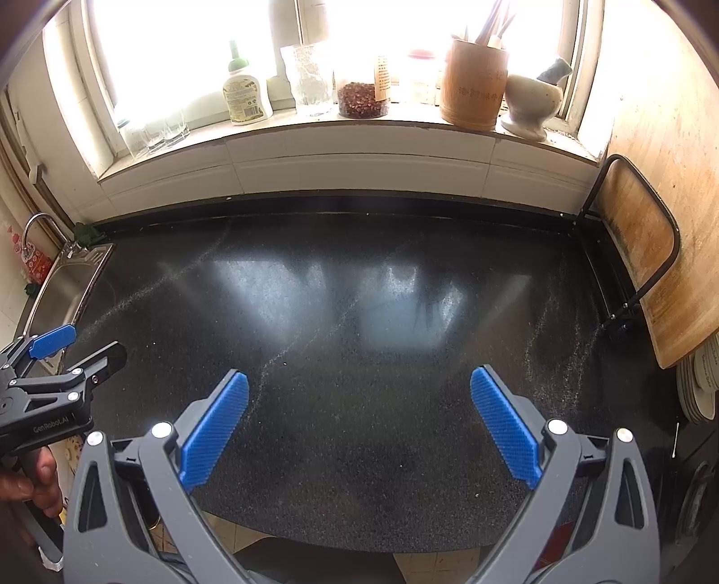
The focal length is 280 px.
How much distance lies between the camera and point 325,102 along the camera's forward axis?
1.161 ft

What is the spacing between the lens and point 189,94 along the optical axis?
34.8 cm

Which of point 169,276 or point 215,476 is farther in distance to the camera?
point 169,276

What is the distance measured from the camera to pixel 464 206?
1.423 feet

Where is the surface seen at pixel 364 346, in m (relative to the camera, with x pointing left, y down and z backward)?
(-0.004, 0.064, -0.341)

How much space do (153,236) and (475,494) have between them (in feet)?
2.487

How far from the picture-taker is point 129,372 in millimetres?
325

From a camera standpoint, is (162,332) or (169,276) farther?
(169,276)

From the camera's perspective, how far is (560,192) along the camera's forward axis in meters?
0.377

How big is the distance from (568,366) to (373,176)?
0.420 metres

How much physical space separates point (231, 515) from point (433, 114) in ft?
2.016

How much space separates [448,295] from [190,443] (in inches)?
14.10

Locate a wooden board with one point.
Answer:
(638,234)

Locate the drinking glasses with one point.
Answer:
(153,128)

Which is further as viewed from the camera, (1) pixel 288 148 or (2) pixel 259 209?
(2) pixel 259 209

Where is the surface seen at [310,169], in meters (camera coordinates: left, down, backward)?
(0.084, -0.209, -0.421)

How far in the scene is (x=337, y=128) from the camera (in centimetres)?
35.6

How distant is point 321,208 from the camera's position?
47.1 centimetres

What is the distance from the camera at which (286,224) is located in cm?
46.9
